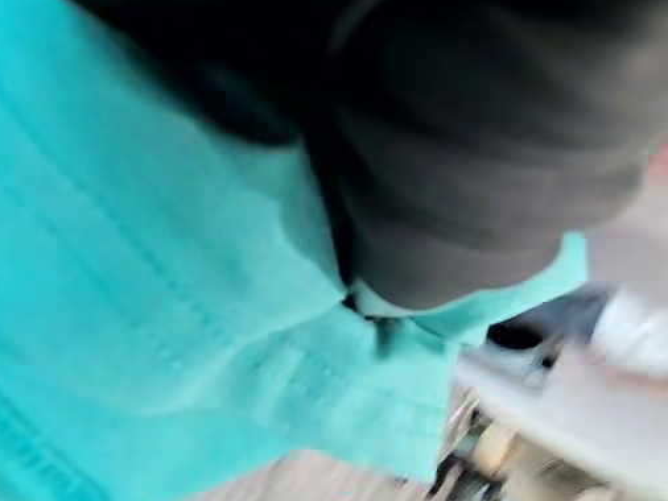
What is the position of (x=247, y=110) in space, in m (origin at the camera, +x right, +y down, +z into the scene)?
(-0.016, -0.025, 0.074)

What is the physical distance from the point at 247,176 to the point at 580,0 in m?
0.053

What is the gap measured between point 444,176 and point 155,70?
5.2 centimetres

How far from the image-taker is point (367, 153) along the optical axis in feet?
0.232

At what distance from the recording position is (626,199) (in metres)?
0.081

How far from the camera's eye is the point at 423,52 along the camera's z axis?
0.192 feet

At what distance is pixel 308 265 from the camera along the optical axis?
8.4cm

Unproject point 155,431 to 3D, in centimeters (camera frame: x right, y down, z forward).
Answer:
(-4.6, 4.7, 9.9)

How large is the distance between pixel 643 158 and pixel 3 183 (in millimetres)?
115

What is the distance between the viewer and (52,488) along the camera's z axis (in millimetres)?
94

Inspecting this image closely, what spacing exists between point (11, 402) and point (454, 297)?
104 mm

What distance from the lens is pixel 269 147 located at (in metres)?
0.073

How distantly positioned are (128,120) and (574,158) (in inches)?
2.90

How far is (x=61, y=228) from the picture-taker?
2.93 inches

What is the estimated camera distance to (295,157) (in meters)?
0.075

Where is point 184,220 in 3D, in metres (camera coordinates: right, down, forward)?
(-0.029, -0.006, 0.076)

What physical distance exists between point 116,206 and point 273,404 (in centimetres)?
6.0

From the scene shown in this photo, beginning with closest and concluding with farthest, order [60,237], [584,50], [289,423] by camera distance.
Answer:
[584,50] < [60,237] < [289,423]

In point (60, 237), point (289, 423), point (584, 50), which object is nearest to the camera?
point (584, 50)

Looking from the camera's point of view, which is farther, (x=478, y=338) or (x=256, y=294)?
(x=478, y=338)

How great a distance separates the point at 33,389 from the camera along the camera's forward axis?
0.085 meters

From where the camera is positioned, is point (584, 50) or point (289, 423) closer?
point (584, 50)

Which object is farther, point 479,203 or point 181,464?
point 181,464
